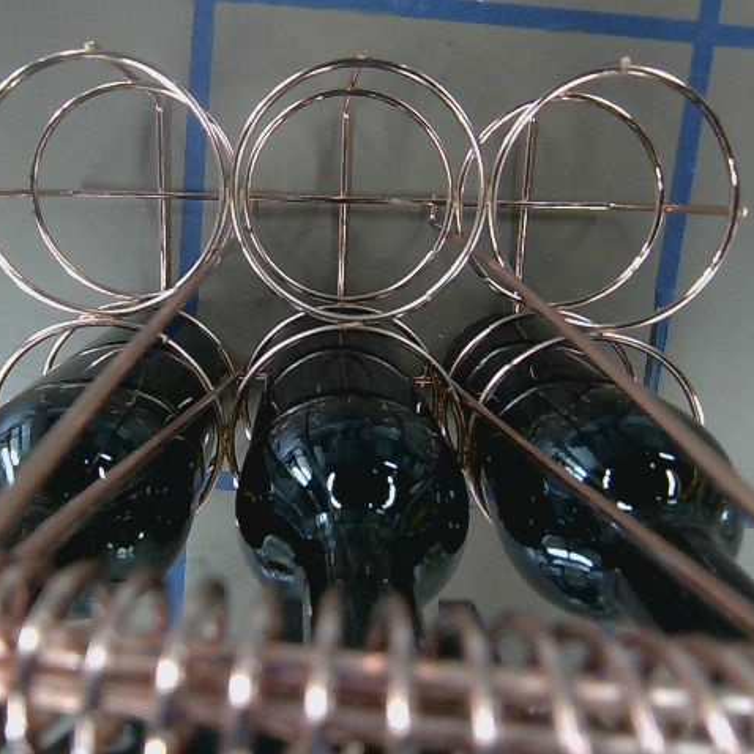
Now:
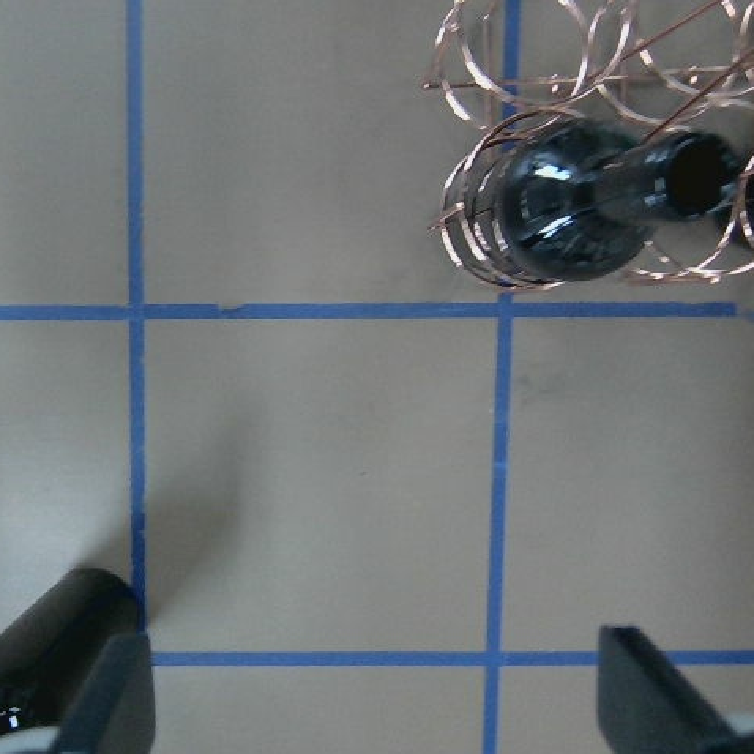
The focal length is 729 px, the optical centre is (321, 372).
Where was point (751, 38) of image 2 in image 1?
[517, 163]
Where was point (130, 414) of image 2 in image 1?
out of view
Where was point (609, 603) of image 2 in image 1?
out of view
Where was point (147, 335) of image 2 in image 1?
out of view
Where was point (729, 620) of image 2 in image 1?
out of view
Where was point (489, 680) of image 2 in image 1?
out of view
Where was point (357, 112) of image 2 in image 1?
out of view
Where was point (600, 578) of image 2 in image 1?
out of view
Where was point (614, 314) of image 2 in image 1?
hidden
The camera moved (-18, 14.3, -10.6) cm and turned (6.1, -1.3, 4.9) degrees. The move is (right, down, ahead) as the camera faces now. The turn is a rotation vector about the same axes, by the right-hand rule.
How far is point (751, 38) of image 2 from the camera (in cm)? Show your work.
Match in image 1: (517, 163)
Lens distortion: small
Without the rotation = (517, 163) rotated by (-6.1, 1.3, -4.9) degrees = (515, 228)
Parallax in x = 515 - 751 = -236 px
Pixels from centre = 515 - 321 = 194 px
Depth = (focal length · move right - pixels from centre · move ahead) / parallax = (729 · (-18) - 194 · (-10.6)) / (-236) = (-13122 - (-2056.4)) / (-236) = -11065.6 / (-236) = 46.9 cm
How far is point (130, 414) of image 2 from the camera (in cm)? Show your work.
Match in image 1: out of view, so can't triangulate
Depth by eye ≈ 48.9 cm
